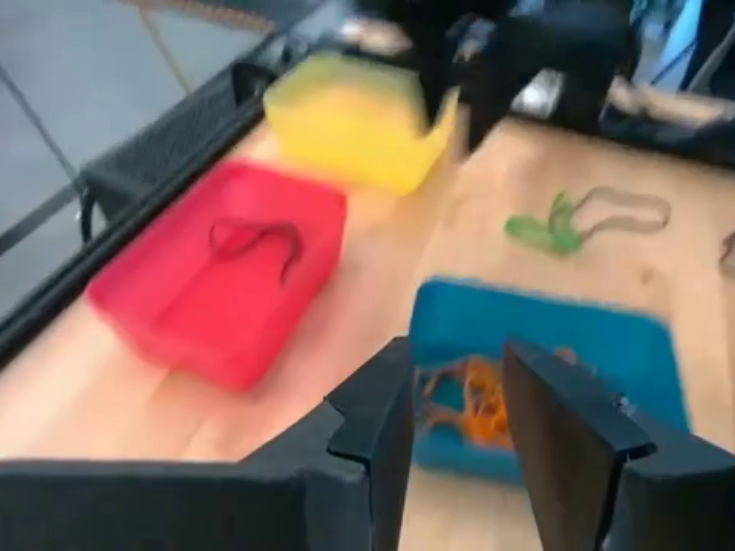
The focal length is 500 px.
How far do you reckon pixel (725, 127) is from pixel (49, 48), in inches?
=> about 125.3 in
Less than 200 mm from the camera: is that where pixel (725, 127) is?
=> no
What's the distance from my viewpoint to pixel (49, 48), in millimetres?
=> about 2740 mm
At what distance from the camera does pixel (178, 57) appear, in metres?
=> about 2.781 m
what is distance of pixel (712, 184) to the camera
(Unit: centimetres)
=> about 55.0 cm
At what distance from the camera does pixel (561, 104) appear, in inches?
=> about 24.0 in
